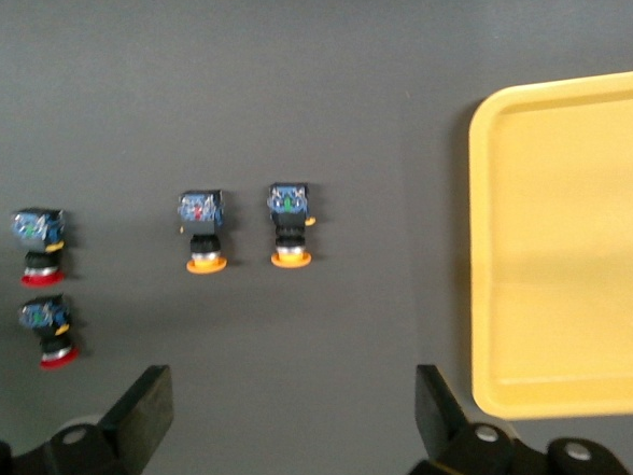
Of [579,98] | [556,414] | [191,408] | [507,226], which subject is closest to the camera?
[579,98]

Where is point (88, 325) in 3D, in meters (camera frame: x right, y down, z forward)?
(-0.264, 0.103, 0.479)

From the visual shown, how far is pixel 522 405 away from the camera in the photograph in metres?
0.438

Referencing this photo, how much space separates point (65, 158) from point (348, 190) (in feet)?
0.952

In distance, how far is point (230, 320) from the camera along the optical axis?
0.463 meters

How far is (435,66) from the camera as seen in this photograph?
366 millimetres

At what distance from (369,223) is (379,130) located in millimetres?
90

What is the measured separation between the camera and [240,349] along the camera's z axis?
474mm

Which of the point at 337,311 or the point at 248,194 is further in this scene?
the point at 337,311

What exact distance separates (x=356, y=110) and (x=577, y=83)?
181 millimetres

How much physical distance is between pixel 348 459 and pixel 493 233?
0.324m

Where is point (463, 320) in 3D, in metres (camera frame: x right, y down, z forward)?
(0.155, 0.087, 0.440)

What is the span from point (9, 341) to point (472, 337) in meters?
0.539

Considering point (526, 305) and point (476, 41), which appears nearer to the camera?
point (476, 41)

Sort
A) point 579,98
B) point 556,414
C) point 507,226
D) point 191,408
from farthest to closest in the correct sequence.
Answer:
1. point 191,408
2. point 556,414
3. point 507,226
4. point 579,98

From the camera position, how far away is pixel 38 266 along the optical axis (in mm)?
427

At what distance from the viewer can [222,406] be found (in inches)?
19.68

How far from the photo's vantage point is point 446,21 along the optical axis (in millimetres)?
354

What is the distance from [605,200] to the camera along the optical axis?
1.273ft

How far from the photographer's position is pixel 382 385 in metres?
0.473

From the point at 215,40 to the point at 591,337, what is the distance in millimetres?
476

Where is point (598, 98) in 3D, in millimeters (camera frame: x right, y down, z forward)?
(240, -118, 352)
